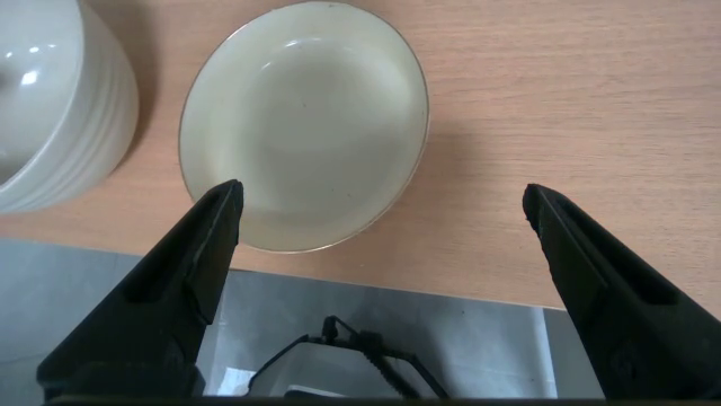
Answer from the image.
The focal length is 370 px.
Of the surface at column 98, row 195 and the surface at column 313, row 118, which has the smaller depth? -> surface at column 313, row 118
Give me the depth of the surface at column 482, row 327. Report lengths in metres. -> 0.919
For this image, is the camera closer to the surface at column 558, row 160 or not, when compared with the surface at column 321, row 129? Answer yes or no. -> Yes
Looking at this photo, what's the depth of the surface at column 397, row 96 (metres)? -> 0.228
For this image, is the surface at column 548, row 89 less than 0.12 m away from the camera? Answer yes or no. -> No
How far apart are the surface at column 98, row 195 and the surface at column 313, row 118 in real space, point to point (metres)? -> 0.176
